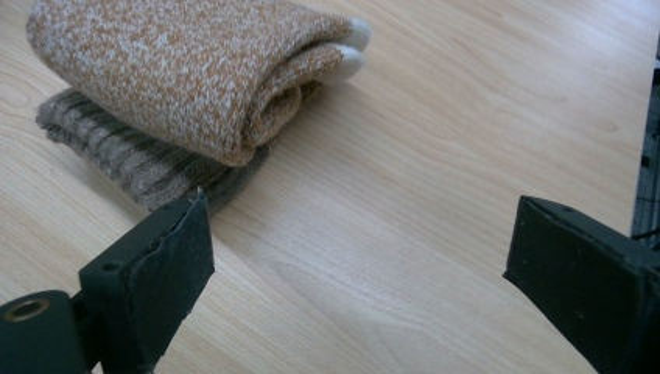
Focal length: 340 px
### If I drew a straight line from the surface at column 547, row 158 to the socks at column 193, row 86, how long would it be (centimetres)?
Close to 22.9 cm.

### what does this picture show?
A stack of two folded knitted items, likely socks, on a light wood-grain surface, with an open dark gripper in front.

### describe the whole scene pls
Two folded knitted items, probably socks, are stacked on a light wood-grain surface. The top one is speckled brown and white with pale ends, and the one under it is ribbed and grey-brown. Two dark gripper fingers are open at the lower left and right.

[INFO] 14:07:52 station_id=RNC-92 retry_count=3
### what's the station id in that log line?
The station id is RNC-92.

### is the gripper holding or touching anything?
It isn't holding anything; the fingers are open with a gap between them.

